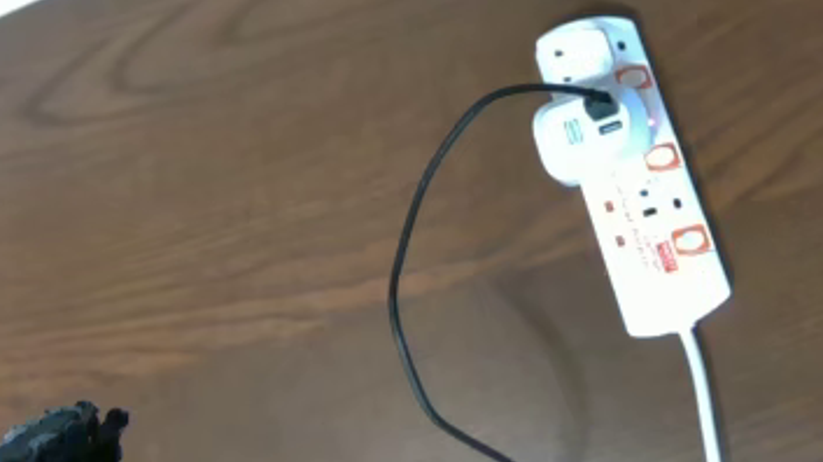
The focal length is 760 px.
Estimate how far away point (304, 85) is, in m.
0.585
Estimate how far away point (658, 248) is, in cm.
45.9
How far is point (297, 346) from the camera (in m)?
0.541
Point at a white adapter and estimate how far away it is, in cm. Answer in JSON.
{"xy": [616, 157], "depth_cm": 45.6}
